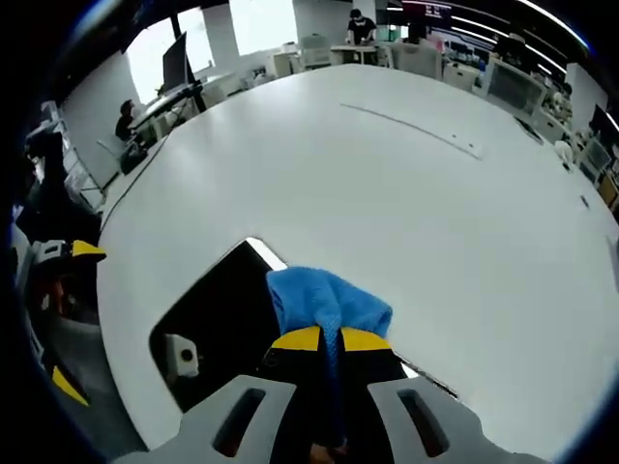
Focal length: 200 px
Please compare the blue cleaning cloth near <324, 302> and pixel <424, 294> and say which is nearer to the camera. blue cleaning cloth near <324, 302>
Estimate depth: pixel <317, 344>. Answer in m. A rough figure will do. 0.09
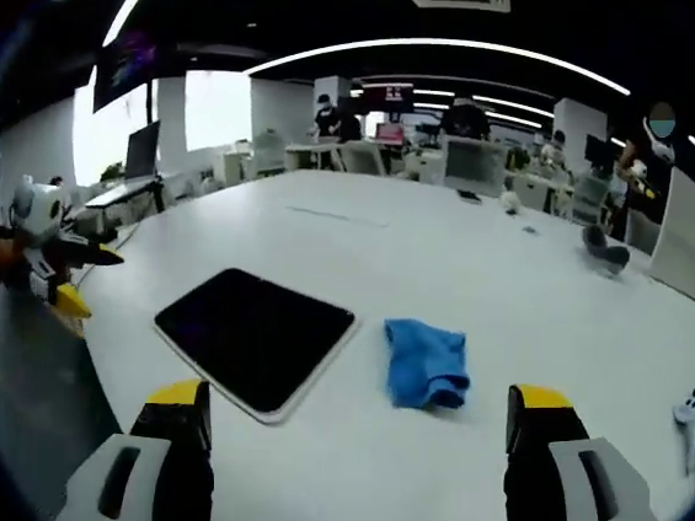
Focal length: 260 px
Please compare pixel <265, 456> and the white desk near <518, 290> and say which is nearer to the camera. pixel <265, 456>
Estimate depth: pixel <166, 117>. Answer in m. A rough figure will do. 3.54
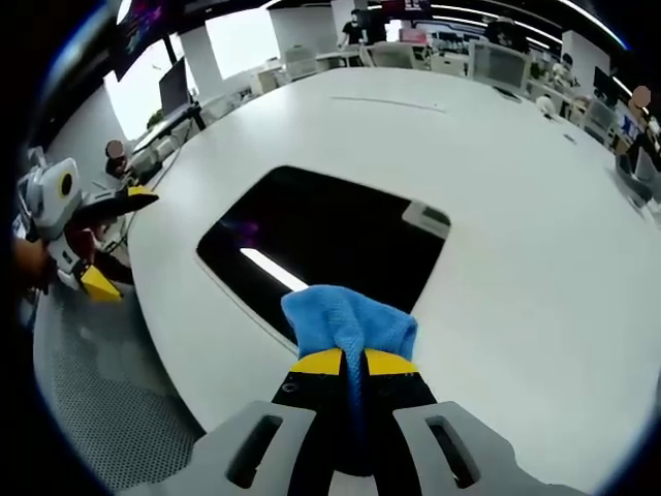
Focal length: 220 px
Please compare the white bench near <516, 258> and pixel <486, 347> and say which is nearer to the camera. pixel <486, 347>
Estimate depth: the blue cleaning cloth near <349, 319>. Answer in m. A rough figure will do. 0.12
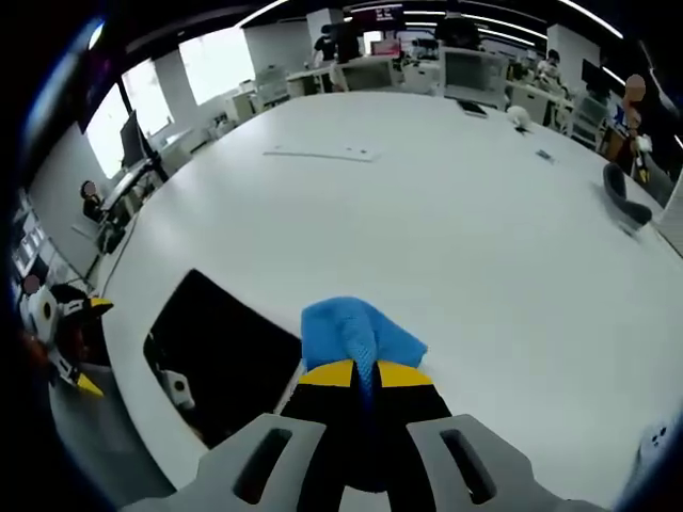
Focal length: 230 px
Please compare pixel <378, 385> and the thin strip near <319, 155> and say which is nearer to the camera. pixel <378, 385>
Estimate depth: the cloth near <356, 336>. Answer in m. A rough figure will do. 0.12
